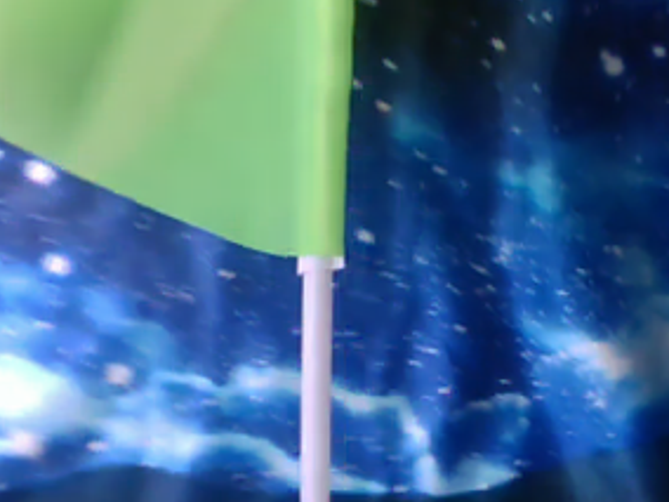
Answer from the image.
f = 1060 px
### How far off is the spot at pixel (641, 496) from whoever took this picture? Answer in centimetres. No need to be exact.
The depth is 43 centimeters.

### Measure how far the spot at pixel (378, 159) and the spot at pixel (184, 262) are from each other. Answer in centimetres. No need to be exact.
Straight line: 9 centimeters.

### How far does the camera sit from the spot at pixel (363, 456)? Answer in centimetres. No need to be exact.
Looks like 44 centimeters.

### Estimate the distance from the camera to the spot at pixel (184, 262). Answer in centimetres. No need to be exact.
Close to 44 centimeters.

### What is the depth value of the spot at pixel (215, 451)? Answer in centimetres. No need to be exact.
Roughly 44 centimeters.

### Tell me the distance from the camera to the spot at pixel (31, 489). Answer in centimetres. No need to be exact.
I'd say 45 centimeters.

